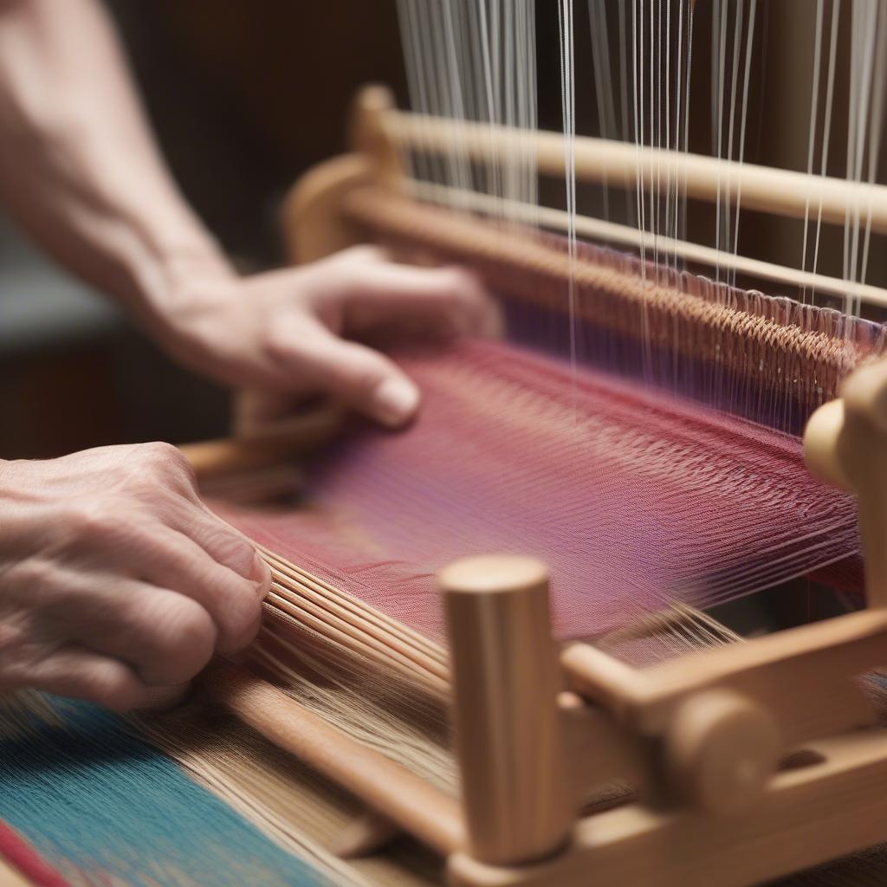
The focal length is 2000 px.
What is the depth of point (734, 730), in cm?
66.2
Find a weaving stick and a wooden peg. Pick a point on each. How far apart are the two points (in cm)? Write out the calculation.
Weaving stick: at (339, 755), depth ≈ 72.3 cm
Wooden peg: at (508, 708), depth ≈ 64.8 cm
Offset across the image ≈ 6.4 cm
Depth offset = 72.3 - 64.8 = 7.5 cm
Distance = √(offset across the image² + depth offset²) = √(6.4² + 7.5²) = 9.9 cm
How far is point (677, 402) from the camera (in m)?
0.876
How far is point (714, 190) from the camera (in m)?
0.871
